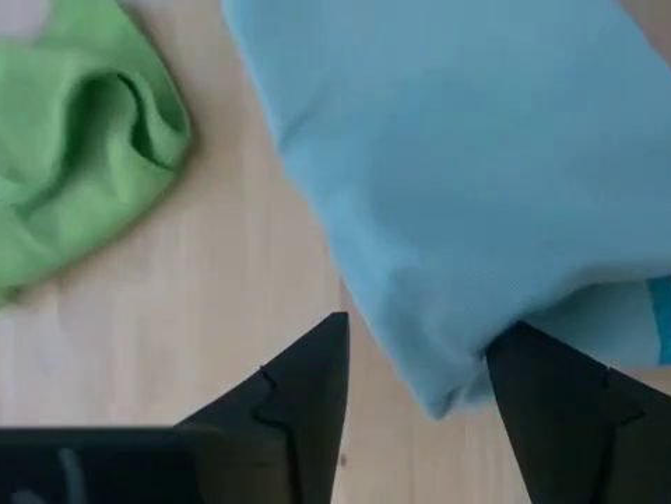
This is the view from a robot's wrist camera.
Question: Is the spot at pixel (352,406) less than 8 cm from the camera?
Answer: no

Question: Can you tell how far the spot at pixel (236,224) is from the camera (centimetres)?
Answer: It's 20.3 cm away.

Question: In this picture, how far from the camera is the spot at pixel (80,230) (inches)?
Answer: Roughly 9.4 in from the viewpoint.

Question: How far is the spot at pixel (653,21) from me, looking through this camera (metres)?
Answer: Its depth is about 0.120 m.

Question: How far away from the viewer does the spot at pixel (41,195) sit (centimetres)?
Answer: It's roughly 23.7 cm from the lens.

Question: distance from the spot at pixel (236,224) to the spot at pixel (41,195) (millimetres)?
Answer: It comes to 109 mm.

